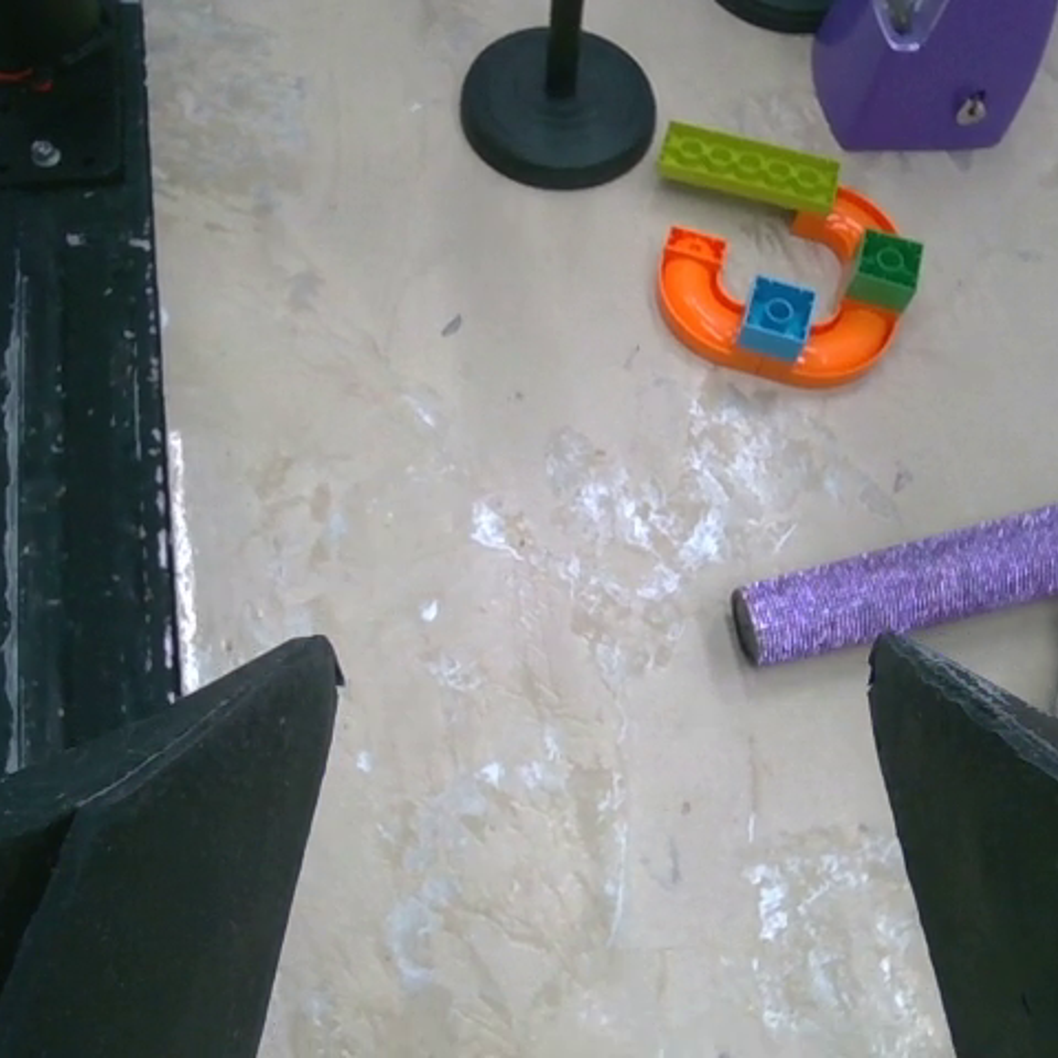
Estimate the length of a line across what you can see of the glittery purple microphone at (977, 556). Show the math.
Actual size ≈ 3.8 cm
Opposite edges: (969, 527), (992, 609)
Size in the image = √((992 - 969)² + (609 - 527)²) = 85 px
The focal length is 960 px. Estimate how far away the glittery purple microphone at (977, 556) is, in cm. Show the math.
Distance = focal length × actual size / size in the image = 960 × 3.8 / 85 = 42.9 cm
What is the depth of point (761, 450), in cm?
47.5
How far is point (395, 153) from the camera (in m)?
0.52
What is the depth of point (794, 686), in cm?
43.2
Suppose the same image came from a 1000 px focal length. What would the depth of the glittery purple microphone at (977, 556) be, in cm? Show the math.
Distance = focal length × actual size / size in the image = 1000 × 3.8 / 85 = 44.7 cm
